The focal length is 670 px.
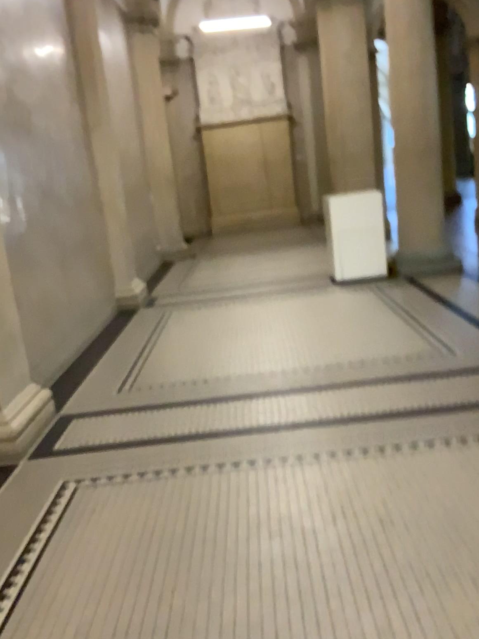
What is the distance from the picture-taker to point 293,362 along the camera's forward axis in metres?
4.94

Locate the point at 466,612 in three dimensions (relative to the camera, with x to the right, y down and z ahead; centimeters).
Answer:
(71, 92, 211)

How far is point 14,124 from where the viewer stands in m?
4.87

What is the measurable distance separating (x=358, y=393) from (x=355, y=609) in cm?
211

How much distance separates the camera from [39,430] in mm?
4174

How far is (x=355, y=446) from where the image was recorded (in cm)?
341

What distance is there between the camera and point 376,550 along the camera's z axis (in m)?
2.48

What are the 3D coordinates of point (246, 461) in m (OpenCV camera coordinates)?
(0.04, 0.72, 3.39)

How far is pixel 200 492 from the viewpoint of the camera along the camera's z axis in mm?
3123

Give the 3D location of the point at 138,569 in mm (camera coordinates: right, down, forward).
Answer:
(-384, 951, 2549)

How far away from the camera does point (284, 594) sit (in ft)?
7.54

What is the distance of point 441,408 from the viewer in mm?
3778

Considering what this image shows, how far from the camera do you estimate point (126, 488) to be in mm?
3238
